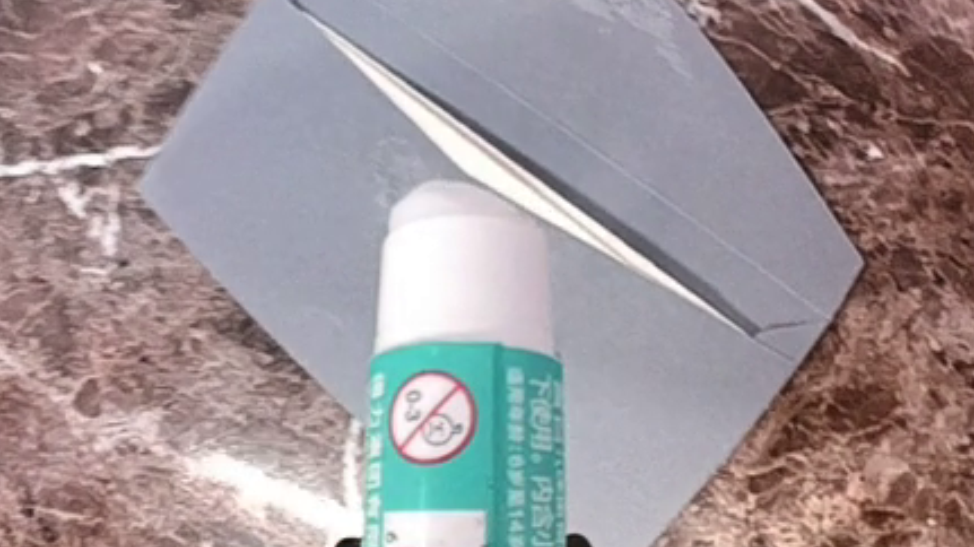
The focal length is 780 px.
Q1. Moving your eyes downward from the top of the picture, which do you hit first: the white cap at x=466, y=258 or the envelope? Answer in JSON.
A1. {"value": "the envelope"}

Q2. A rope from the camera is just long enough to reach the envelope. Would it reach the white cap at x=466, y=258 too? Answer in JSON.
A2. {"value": "yes"}

